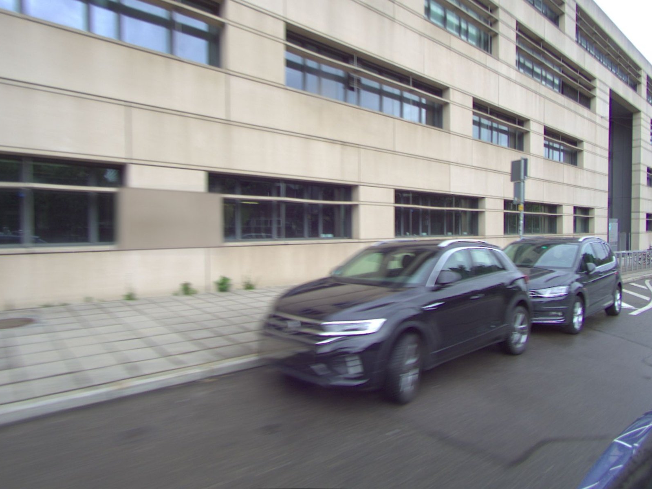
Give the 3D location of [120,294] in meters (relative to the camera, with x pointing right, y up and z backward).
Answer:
(-4.39, -1.01, -8.38)

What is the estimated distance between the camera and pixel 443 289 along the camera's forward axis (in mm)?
4497

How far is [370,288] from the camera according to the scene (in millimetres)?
4650

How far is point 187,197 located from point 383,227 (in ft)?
23.2

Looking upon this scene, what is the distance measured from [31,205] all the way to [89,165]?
133 cm

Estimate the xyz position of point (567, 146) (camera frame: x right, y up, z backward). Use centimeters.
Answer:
(1541, 604, -2679)

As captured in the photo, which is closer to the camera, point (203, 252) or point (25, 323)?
point (25, 323)

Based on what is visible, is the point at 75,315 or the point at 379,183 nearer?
the point at 75,315

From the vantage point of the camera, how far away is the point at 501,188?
64.8 feet

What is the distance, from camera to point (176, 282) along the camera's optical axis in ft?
30.2

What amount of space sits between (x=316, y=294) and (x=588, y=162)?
1156 inches

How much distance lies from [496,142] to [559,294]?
14040mm

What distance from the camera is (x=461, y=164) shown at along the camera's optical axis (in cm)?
1734

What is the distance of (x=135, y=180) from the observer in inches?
336

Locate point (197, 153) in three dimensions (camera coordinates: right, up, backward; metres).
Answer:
(-3.06, 2.11, -9.47)

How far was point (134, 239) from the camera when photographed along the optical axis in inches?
337

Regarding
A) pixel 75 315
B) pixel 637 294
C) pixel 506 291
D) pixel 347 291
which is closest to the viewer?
pixel 347 291

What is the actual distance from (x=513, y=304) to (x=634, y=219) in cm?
4366

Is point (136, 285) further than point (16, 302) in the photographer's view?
Yes

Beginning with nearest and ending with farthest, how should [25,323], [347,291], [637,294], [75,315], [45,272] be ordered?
[347,291]
[25,323]
[75,315]
[45,272]
[637,294]

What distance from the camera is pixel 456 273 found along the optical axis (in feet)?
14.8

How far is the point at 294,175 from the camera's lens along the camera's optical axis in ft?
37.5

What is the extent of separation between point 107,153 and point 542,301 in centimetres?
859
